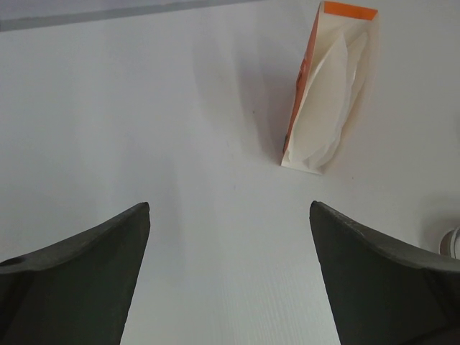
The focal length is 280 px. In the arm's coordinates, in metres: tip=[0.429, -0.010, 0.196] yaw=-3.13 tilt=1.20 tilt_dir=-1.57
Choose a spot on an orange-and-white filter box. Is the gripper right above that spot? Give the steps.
Orange-and-white filter box: pixel (338, 68)
Going straight down, the gripper lands at: (228, 239)
Gap right in the picture ≈ 0.106 m
Gap up in the picture ≈ 0.149 m
Picture right, in the arm's axes = (cos(yaw), sin(yaw)) = (cos(-3.13), sin(-3.13)) = (-1.000, -0.012)
Picture up, in the arm's axes = (-sin(yaw), cos(yaw)) = (0.012, -1.000)
Move = gap right * picture right + gap up * picture up = 0.106 * (-1.000, -0.012) + 0.149 * (0.012, -1.000) = (-0.104, -0.150) m
New position = tip + move = (0.429, -0.010) + (-0.104, -0.150) = (0.325, -0.160) m
Distance to move = sqrt((-0.104)^2 + (-0.150)^2) = 0.183 m
Lined up (within 0.02 m)? 0.183 >= 0.02, so no
